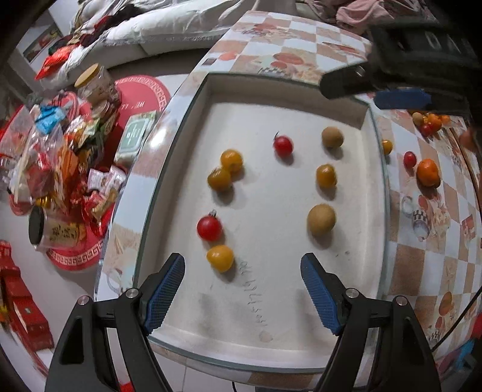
The true width of the red tomato at x=210, y=228 is 2 centimeters.
To grasp the yellow cherry tomato at x=220, y=256, the gripper must open about 2 centimeters.
The vector from the shallow white tray at x=250, y=317 to the red tomato at x=210, y=228 has a length of 9 centimeters.
